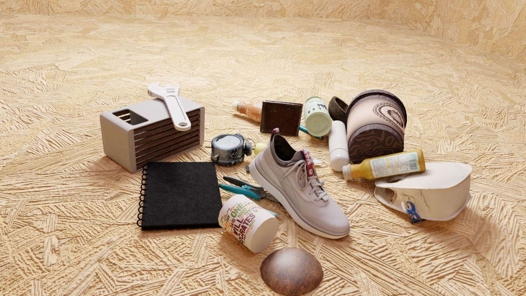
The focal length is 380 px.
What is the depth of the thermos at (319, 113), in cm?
117.9
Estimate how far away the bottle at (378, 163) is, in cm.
90.2
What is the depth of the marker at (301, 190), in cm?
86.7
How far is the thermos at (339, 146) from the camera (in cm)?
105.2
